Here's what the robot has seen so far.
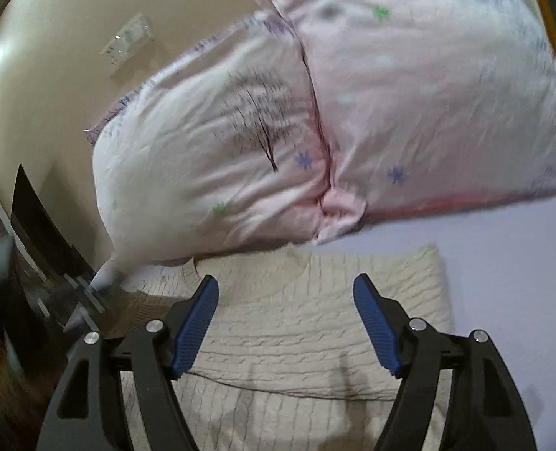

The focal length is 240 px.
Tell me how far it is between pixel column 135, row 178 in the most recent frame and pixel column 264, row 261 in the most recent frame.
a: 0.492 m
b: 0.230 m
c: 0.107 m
b
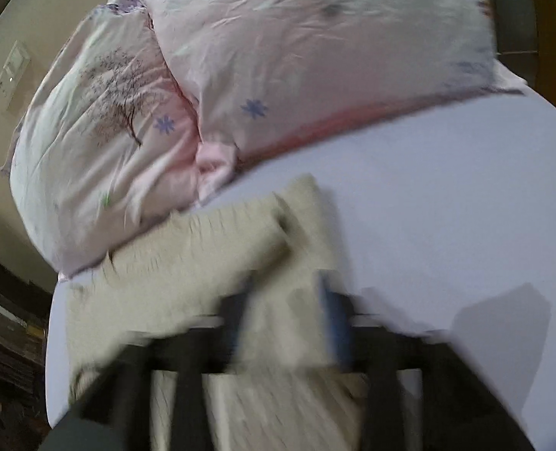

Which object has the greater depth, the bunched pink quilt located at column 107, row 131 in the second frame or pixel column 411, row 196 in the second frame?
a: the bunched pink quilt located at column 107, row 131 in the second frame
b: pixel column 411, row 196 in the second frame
a
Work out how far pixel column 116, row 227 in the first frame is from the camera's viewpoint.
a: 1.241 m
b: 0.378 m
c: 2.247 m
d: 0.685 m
b
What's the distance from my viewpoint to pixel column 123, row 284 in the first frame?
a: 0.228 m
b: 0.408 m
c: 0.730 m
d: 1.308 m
b
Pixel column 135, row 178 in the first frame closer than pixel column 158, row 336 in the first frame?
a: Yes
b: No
b
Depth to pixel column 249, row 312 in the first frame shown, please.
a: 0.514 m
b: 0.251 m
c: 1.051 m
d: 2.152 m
b
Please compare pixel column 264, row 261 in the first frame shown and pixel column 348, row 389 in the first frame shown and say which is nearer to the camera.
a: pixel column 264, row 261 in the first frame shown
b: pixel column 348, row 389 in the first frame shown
b
